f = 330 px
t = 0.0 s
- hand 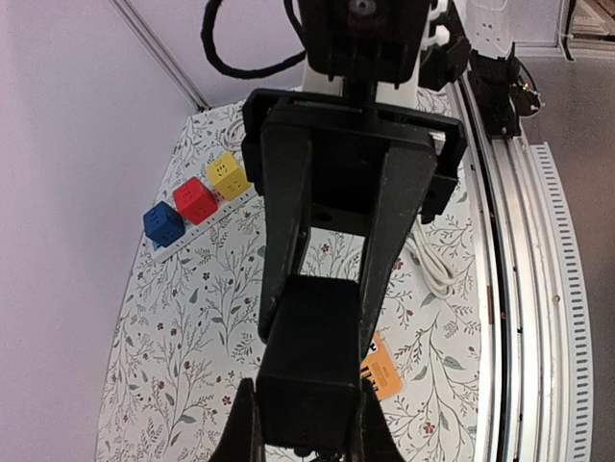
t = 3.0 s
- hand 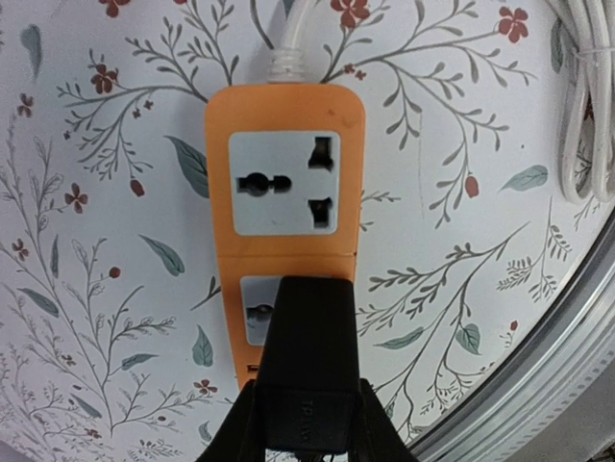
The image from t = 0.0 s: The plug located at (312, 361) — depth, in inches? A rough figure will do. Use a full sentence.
The estimated depth of the plug located at (312, 361) from the camera is 3 inches.
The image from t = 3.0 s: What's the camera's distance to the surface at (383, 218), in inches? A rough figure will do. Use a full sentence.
The surface at (383, 218) sits 5 inches from the camera.
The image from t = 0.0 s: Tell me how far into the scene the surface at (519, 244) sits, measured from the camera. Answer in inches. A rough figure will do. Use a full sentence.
The camera's distance to the surface at (519, 244) comes out to 17 inches.
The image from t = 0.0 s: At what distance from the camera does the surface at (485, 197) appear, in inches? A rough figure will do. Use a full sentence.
Looking through the camera, the surface at (485, 197) is about 19 inches away.
